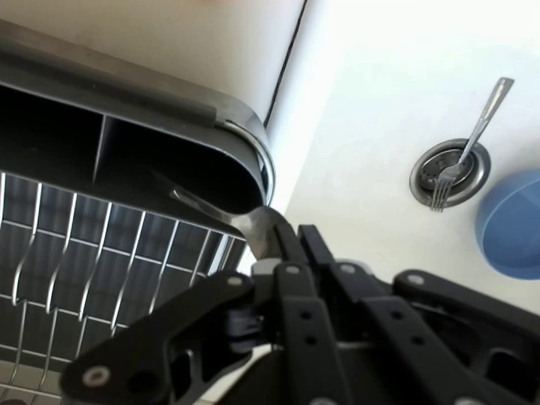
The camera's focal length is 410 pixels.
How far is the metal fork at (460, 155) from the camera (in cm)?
54.8
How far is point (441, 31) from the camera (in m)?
0.508
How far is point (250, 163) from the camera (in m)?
0.237
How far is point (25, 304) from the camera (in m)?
0.425
